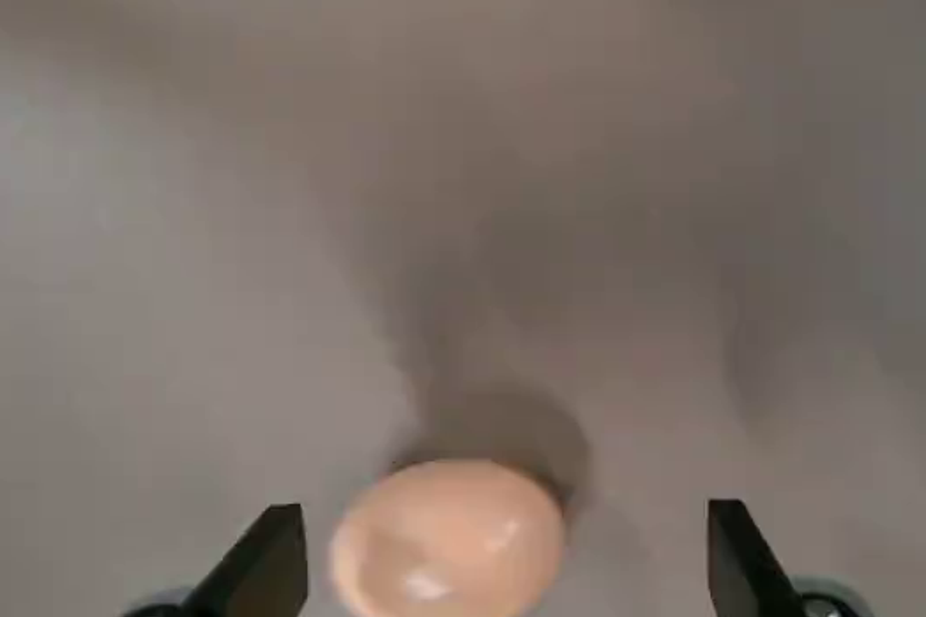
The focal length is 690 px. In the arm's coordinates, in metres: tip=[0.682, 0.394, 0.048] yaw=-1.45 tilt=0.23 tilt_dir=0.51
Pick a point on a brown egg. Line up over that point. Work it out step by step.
Brown egg: pixel (447, 550)
Where the gripper would land: (524, 487)
Error right in the image ≈ -0.017 m
Error up in the image ≈ -0.013 m
Image right, in the arm's axes = (cos(yaw), sin(yaw)) = (cos(-1.45), sin(-1.45)) = (0.121, -0.993)
Image up, in the arm's axes = (-sin(yaw), cos(yaw)) = (0.993, 0.121)
Move = error right × image right + error up × image up = -0.017 × (0.121, -0.993) + (-0.013) × (0.993, 0.121) = (-0.015, 0.015) m
Goal = tip + move = (0.682, 0.394) + (-0.015, 0.015) = (0.667, 0.409) m
Length of the move = √((-0.015)² + 0.015²) = 0.021 m
Lined up before moving (within 0.02 m)? 0.021 ≥ 0.02, so no
